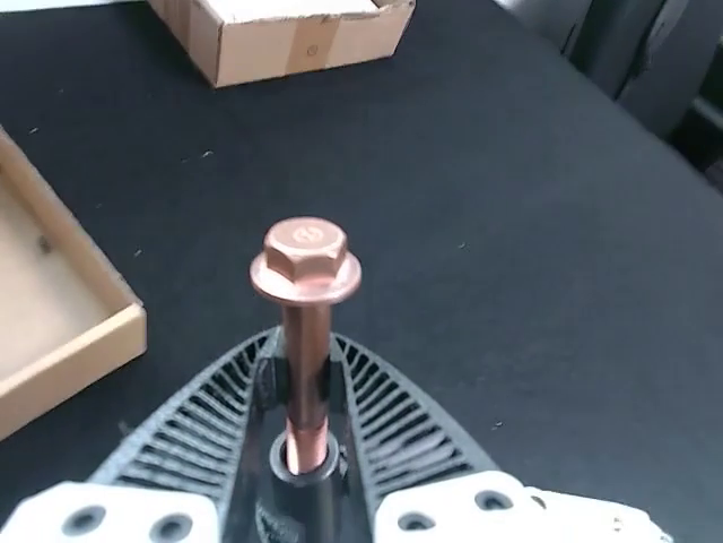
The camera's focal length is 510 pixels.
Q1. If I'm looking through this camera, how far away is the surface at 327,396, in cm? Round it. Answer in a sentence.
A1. From the lens, the surface at 327,396 is about 12 centimeters away.

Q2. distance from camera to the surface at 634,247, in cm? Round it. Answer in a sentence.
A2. From the viewpoint of this photo, the surface at 634,247 is 45 centimeters away.

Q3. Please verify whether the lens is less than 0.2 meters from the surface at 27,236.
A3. No

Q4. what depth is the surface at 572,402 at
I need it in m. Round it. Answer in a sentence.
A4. From the lens, the surface at 572,402 is about 0.33 meters away.

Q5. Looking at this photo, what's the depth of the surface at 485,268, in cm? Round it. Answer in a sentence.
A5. The surface at 485,268 has a depth from the camera of 37 centimeters.

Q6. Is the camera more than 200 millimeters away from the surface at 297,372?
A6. No

